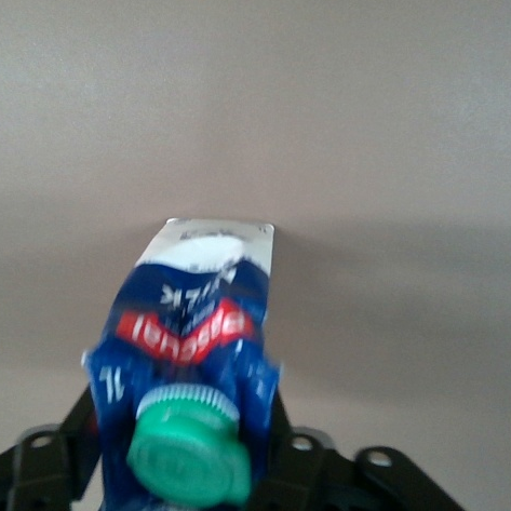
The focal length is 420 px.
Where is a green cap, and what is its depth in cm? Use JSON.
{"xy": [189, 452], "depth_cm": 10.6}
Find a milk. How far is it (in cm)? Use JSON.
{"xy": [189, 337], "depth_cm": 12.6}
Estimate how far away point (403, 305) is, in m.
0.290
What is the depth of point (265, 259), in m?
0.206
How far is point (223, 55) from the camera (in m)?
0.268
